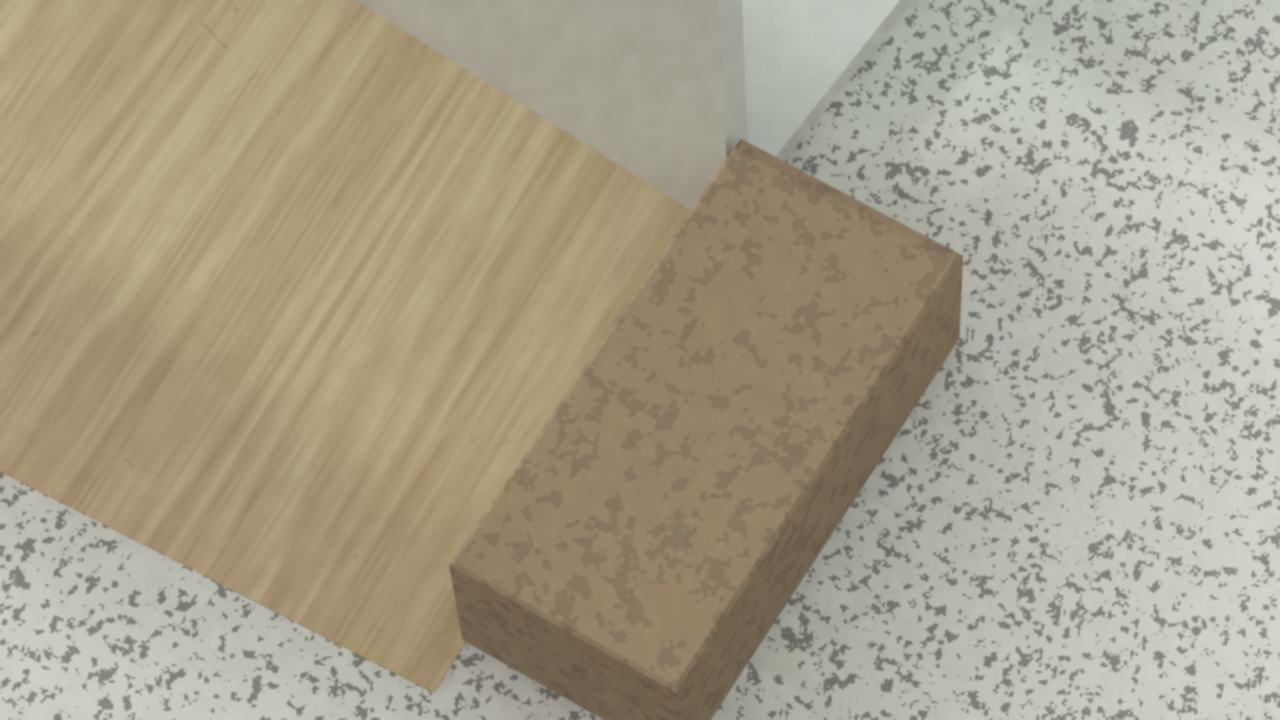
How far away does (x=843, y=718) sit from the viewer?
3.089 feet

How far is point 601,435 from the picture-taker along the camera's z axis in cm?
92.7

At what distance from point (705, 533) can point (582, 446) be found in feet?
0.093

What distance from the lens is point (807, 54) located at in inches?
39.13

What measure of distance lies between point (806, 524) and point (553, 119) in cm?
10.9

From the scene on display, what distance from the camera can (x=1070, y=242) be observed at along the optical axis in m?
0.982

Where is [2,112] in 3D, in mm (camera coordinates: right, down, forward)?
(-125, -48, 1003)

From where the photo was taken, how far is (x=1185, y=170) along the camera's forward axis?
0.988m

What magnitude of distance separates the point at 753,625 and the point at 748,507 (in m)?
0.026

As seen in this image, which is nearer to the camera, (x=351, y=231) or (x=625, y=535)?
(x=625, y=535)

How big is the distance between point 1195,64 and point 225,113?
19.0cm

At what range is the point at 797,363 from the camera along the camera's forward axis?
0.932 meters

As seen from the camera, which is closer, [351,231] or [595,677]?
[595,677]

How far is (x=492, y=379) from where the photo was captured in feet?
3.194

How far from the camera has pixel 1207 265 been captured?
3.212 feet

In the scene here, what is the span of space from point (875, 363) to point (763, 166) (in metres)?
0.046

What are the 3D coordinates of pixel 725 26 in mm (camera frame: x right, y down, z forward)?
(15, -60, 915)

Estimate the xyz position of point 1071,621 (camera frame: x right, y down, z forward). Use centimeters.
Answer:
(8.0, 4.8, 94.8)

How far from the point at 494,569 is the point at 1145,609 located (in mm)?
124

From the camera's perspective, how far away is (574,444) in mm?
927
